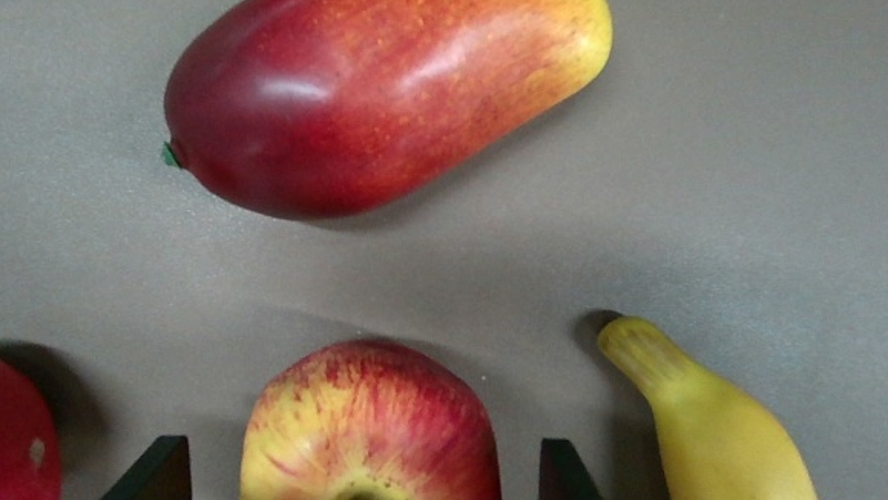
Splitting the photo down the middle, which half would be safe to throw away if the banana is needed, right or left?
Options: left | right

left

The banana would end up on which side, right or left, if the picture were turned through 360°?
Options: left | right

right

